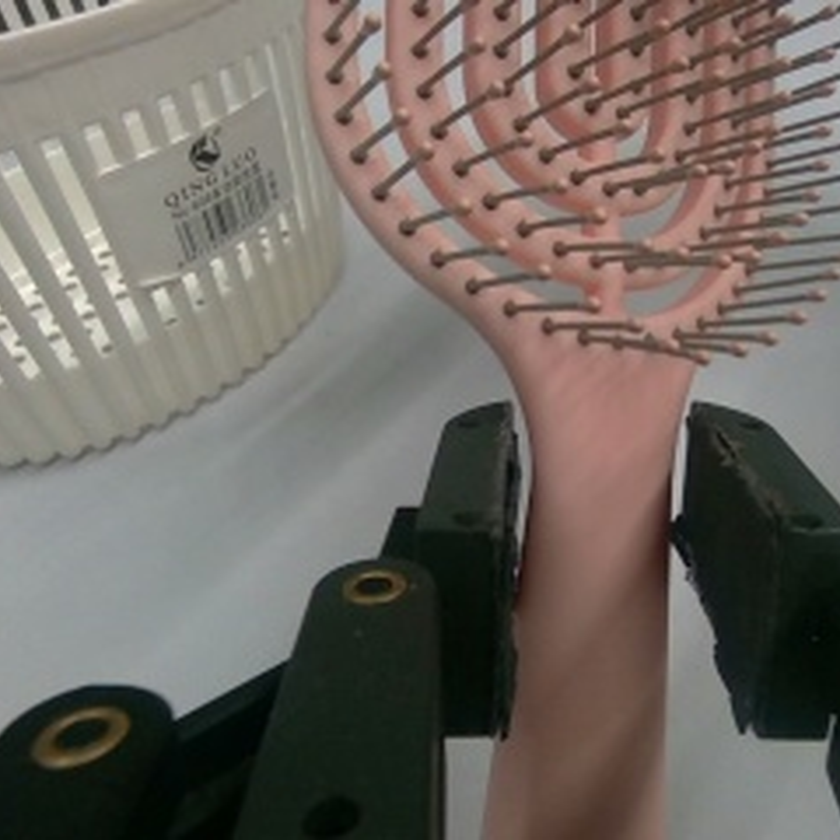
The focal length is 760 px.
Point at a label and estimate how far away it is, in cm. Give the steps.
Pixel: (194, 197)
Endpoints: (176, 142), (226, 242)
Span in pixels = √((226 − 176)² + (242 − 142)²) = 112 px
Actual span ≈ 2.6 cm
Distance = focal length × actual span ÷ span in pixels = 760 × 2.6 ÷ 112 = 17.6 cm
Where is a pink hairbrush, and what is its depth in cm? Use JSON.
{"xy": [582, 145], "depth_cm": 10.0}
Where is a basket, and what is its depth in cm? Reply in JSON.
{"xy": [68, 253], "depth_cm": 15.8}
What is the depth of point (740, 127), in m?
0.108
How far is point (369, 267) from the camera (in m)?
0.257
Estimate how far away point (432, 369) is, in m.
0.226
